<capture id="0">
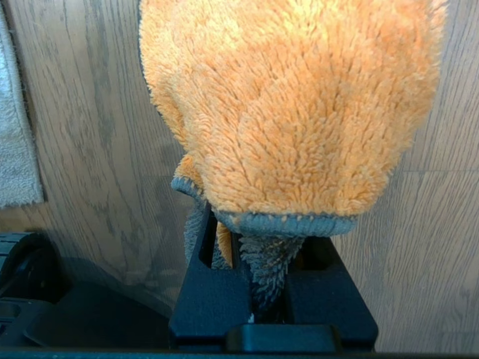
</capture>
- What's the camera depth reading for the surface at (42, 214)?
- 49.2 centimetres
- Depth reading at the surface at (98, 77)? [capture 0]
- 41.7 centimetres
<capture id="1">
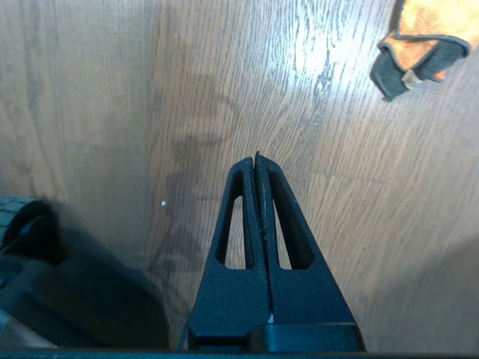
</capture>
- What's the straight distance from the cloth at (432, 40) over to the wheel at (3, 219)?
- 60.4 centimetres
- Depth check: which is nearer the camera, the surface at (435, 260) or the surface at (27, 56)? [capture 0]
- the surface at (27, 56)
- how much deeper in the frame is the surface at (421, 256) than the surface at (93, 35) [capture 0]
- 13.1 centimetres
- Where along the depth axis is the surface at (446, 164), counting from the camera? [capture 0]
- 46.8 centimetres
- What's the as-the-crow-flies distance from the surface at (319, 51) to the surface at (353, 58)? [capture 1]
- 4.7 centimetres
